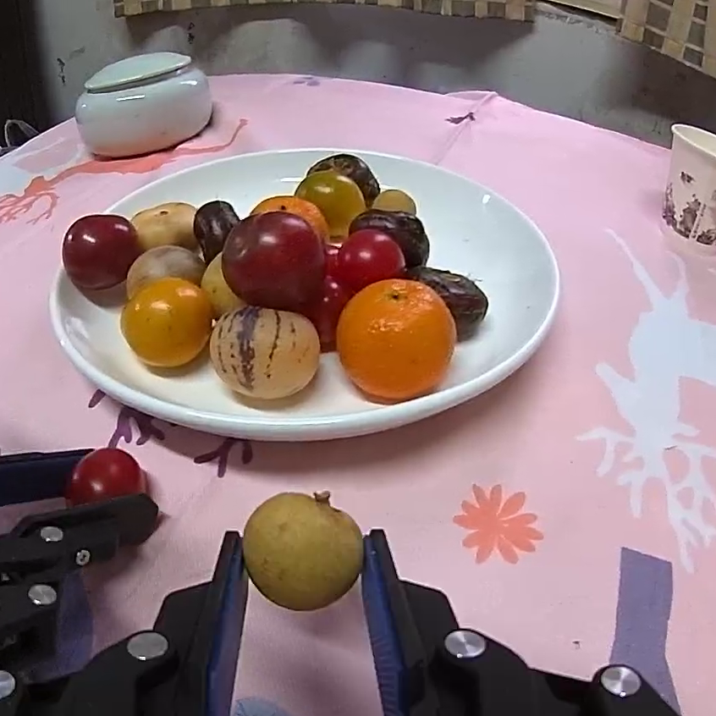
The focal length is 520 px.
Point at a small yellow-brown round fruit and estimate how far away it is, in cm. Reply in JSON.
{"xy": [303, 551], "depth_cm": 10.7}
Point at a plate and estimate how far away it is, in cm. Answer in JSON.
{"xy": [504, 311], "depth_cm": 23.9}
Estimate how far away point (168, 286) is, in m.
0.209
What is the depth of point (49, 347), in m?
0.254
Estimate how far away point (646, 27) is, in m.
0.522
